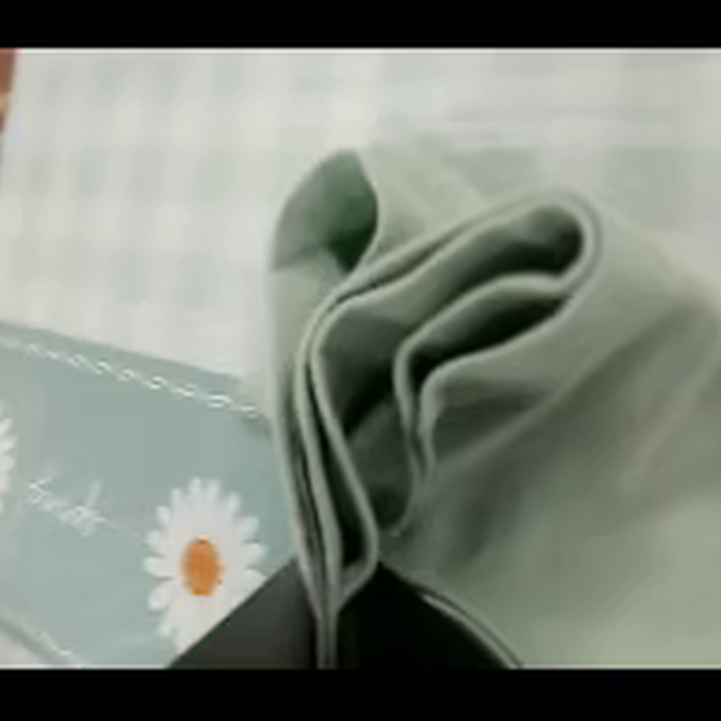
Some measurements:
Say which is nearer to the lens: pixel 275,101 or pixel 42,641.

I'd say pixel 275,101.

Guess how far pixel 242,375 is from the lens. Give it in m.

Estimated at 0.573 metres.

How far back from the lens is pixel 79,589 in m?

It's roughly 0.657 metres from the lens.

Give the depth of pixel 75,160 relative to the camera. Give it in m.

Roughly 0.723 metres.

